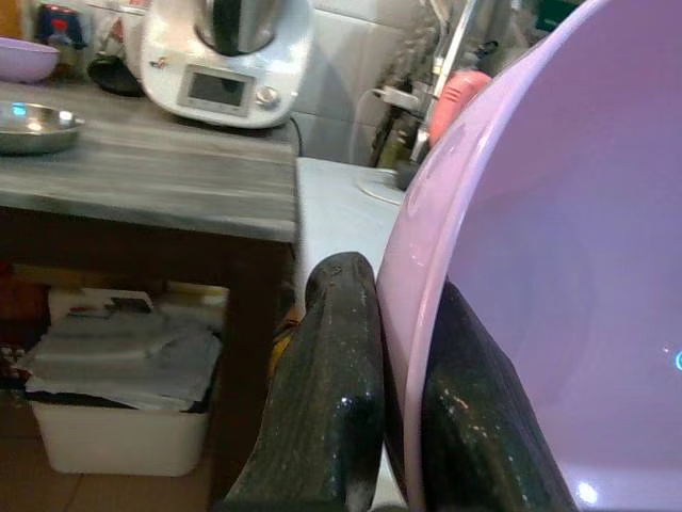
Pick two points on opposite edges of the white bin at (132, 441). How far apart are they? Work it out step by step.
Physical span ≈ 31.7 cm
Endpoints: (42, 436), (201, 446)
Apparent span = √((201 - 42)² + (446 - 436)²) = 159 px
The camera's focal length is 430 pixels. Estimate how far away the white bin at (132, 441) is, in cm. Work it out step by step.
Distance = focal length × physical span / apparent span = 430 × 31.7 / 159 = 85.7 cm
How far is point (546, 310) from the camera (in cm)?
12.8
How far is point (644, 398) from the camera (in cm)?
13.5
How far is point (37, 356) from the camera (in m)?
0.813
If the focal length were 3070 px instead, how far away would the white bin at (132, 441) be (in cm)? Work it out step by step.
Distance = focal length × physical span / apparent span = 3070 × 31.7 / 159 = 612.1 cm
